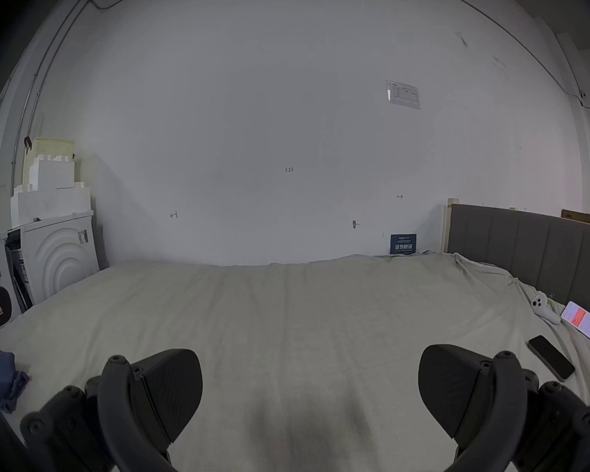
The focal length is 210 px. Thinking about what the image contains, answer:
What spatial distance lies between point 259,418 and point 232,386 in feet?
0.275

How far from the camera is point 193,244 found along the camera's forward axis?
107.1 cm

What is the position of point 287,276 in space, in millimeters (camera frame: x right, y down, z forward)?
(-31, 161, 832)

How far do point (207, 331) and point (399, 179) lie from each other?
1.130 metres

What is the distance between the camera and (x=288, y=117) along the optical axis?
3.214 ft

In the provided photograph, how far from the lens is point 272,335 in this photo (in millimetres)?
445

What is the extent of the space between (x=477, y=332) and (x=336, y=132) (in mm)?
1036

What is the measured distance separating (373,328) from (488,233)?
0.773 metres

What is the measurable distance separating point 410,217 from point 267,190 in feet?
2.646

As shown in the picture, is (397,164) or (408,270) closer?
(408,270)

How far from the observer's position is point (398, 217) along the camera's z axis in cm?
108.6

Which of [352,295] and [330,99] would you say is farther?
[330,99]

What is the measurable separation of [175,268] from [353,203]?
0.961 meters

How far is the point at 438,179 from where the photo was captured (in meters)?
1.054

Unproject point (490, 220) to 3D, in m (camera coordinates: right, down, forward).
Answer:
(0.881, -0.086, 0.678)

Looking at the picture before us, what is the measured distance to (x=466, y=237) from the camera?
0.845 m

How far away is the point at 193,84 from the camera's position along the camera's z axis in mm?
914

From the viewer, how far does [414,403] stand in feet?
0.742

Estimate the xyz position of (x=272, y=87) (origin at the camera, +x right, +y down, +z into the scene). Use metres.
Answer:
(-0.135, -0.788, 0.945)

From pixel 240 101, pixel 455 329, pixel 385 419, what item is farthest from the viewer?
pixel 240 101

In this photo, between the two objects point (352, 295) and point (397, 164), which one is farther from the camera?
point (397, 164)

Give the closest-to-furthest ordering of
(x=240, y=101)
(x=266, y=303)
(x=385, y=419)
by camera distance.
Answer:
(x=385, y=419) → (x=266, y=303) → (x=240, y=101)

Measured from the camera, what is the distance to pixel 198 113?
37.46 inches
